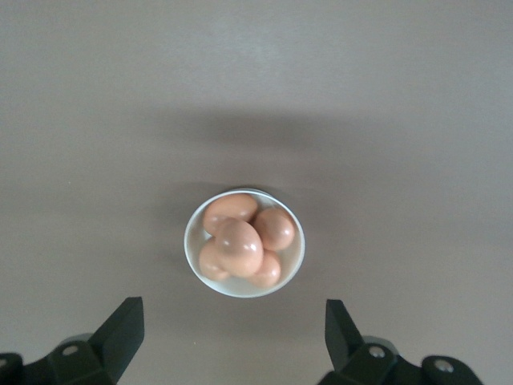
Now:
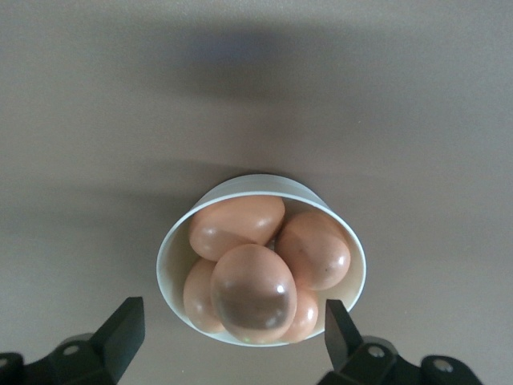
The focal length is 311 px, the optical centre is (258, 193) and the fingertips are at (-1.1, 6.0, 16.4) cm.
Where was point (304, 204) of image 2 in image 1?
[270, 203]
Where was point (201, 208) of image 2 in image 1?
[210, 201]
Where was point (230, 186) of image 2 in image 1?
[226, 192]
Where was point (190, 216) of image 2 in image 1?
[203, 211]
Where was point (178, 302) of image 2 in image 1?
[196, 266]
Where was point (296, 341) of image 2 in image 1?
[267, 289]
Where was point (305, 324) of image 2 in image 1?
[271, 275]
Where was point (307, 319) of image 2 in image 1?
[272, 272]
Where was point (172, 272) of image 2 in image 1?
[193, 247]
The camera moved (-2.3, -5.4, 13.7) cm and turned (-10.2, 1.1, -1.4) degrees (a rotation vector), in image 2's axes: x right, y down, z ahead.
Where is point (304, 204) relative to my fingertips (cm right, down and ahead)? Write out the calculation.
In image 1: (270, 203)
Lens distortion: small
Without the rotation = (270, 203) rotated by (10.2, -1.1, 1.4) degrees = (265, 148)
Shift in y = 148 - 204 = -56 px
Pixels from centre = 148 - 193 = -45 px
Depth = (focal length · move down - pixels from centre · move ahead) / shift = (311 · (-5.4) - (-45) · 13.7) / (-56) = (-1679.4 - (-616.5)) / (-56) = -1062.9 / (-56) = 19.0 cm
Right of the camera = (x - centre x) · depth / focal length = (304 - 258) · 19.0 / 311 = 2.8 cm
Down from the camera = (y - centre y) · depth / focal length = (204 - 193) · 19.0 / 311 = 0.7 cm
Offset = (right, down, depth) - fingertips = (2.8, 0.7, 19.0) - (-1.1, 6.0, 16.4) = (3.9, -5.3, 2.6) cm
Between the fingers? no
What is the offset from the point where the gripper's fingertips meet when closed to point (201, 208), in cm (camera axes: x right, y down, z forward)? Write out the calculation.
In image 1: (210, 201)
Lens distortion: small
Without the rotation = (210, 201) rotated by (10.2, -1.1, 1.4) degrees = (204, 144)
Shift in y = 144 - 208 = -64 px
Pixels from centre = 144 - 193 = -49 px
Depth = (focal length · move down - pixels from centre · move ahead) / shift = (311 · (-5.4) - (-49) · 13.7) / (-64) = (-1679.4 - (-671.3)) / (-64) = -1008.1 / (-64) = 15.8 cm
Right of the camera = (x - centre x) · depth / focal length = (201 - 258) · 15.8 / 311 = -2.9 cm
Down from the camera = (y - centre y) · depth / focal length = (208 - 193) · 15.8 / 311 = 0.8 cm
Offset = (right, down, depth) - fingertips = (-2.9, 0.8, 15.8) - (-1.1, 6.0, 16.4) = (-1.8, -5.2, -0.6) cm
Between the fingers? no
